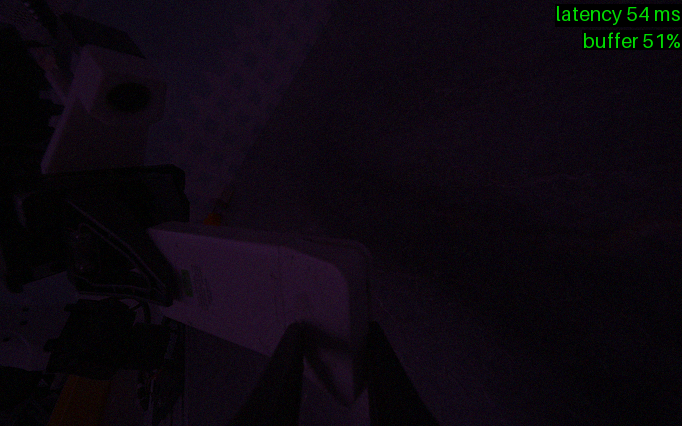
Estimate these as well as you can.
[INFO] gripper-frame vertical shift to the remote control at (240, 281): 0.008 m up.
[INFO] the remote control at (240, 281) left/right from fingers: 0.043 m to the left.
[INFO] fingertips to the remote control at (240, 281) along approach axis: 0.022 m.
